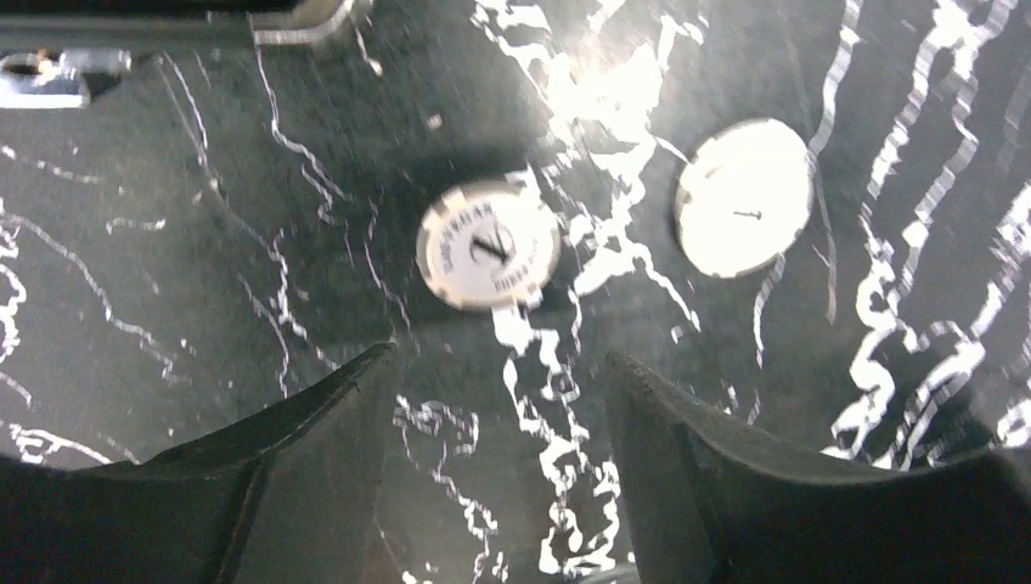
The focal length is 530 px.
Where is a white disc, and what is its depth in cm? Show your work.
Position in the image: (488, 243)
Endpoints: (417, 245), (559, 245)
Apparent size = 559 - 417 = 142 px
Physical size ≈ 4.0 cm
Depth = focal length * physical size / apparent size = 530 * 4.0 / 142 = 14.9 cm
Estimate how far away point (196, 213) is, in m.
0.13
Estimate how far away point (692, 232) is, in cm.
15.6
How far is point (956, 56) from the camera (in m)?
0.14
